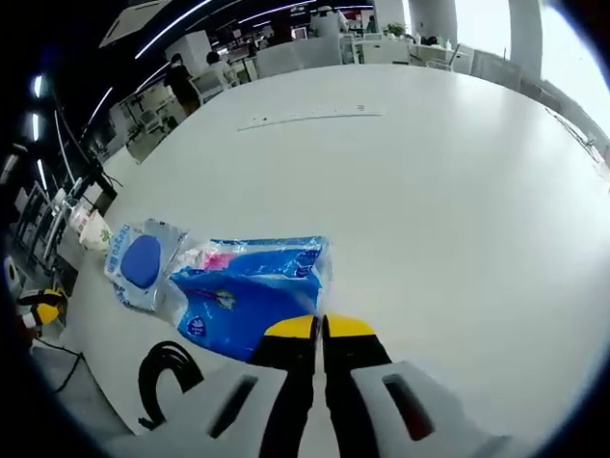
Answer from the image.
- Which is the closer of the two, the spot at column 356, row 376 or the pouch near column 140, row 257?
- The spot at column 356, row 376.
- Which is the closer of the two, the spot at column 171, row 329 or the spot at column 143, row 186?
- The spot at column 171, row 329.
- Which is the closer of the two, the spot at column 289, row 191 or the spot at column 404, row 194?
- The spot at column 404, row 194.
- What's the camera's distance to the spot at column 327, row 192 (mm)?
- 218mm.
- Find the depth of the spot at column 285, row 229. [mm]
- 202mm.
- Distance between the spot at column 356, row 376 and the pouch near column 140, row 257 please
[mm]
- 300mm.
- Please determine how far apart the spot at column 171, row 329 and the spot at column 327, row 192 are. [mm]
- 228mm.
